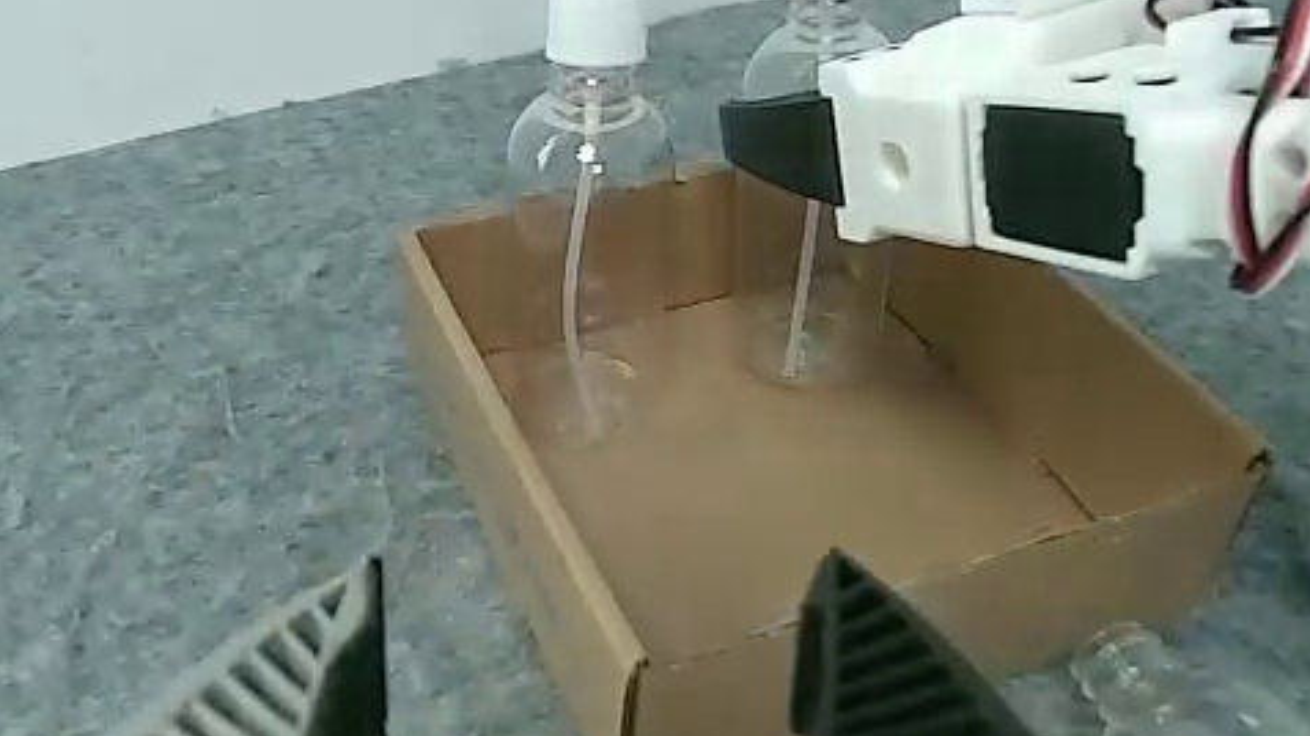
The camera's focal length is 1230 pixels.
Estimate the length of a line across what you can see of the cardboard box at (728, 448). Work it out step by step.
Actual span: about 16.4 cm
Opposite edges: (486, 532), (1114, 315)
Span in the image = sqrt((1114 - 486)^2 + (532 - 315)^2) = 664 px
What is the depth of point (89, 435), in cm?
34.0
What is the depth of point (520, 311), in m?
0.360
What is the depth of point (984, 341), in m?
0.352
